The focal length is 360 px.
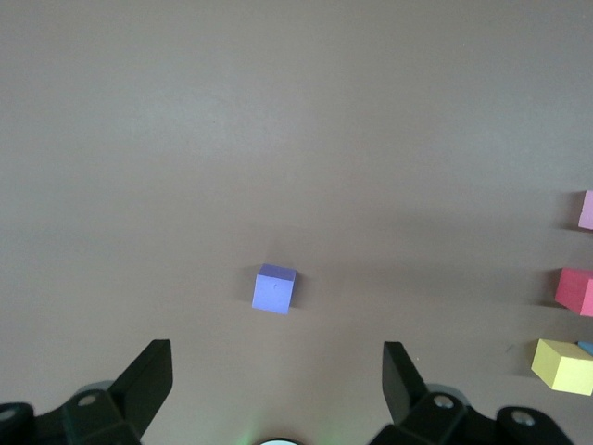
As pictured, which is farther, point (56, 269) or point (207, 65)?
point (56, 269)

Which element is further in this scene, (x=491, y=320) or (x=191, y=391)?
(x=191, y=391)

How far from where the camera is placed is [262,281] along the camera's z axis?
0.59 metres

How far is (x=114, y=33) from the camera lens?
59.1cm

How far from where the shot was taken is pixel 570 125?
565 millimetres

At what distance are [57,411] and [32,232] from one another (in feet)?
2.33

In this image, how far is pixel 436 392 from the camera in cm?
10.3

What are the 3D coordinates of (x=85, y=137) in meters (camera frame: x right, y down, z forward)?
(-0.374, -0.156, 0.624)

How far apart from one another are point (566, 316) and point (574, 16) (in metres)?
0.48

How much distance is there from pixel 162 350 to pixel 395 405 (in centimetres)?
8.9

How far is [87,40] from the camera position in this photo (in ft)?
1.95

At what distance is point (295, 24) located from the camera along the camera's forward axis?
1.865 feet

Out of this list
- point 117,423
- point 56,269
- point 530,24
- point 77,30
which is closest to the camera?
point 117,423

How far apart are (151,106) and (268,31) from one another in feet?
0.76

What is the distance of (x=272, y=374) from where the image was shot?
67.9cm

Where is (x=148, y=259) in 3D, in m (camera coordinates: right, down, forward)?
(-0.276, 0.060, 0.656)

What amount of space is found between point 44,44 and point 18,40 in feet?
0.14

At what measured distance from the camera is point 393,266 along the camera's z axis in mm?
626

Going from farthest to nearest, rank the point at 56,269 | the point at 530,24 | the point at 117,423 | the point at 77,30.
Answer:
the point at 56,269
the point at 77,30
the point at 530,24
the point at 117,423

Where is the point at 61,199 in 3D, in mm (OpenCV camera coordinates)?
(-432, -49, 647)

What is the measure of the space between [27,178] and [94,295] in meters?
0.24

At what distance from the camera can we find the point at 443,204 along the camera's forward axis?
601mm

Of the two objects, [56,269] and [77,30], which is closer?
[77,30]
